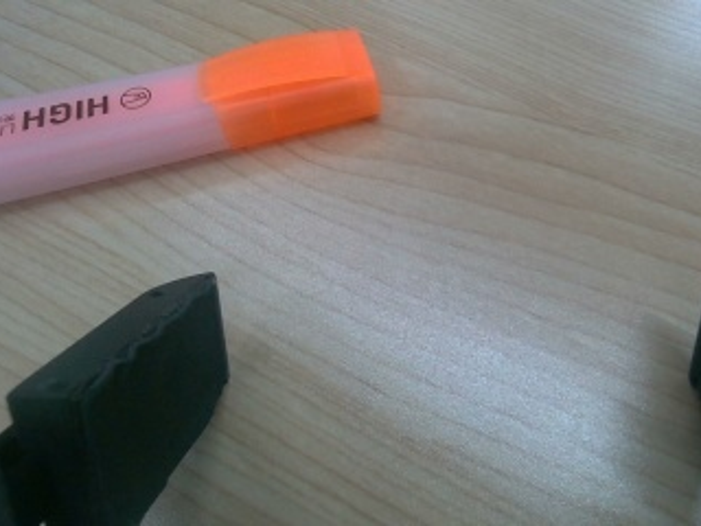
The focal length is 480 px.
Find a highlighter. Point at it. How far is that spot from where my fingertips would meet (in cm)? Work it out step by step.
Where the fingertips would meet: at (453, 290), depth ≈ 11.2 cm
Highlighter: at (158, 112), depth ≈ 11.0 cm
Forward = object depth - fingertip depth = 11.0 - 11.2 = -0.2 cm
Right of the fingertips ≈ -6.9 cm
Down from the fingertips ≈ -4.1 cm
Total distance = √(forward² + right² + down²) = √((-0.2)² + (-6.9)² + (-4.1)²) = 8.0 cm
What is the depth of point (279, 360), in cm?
9.8
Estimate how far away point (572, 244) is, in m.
0.11
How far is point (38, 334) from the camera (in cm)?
10.0
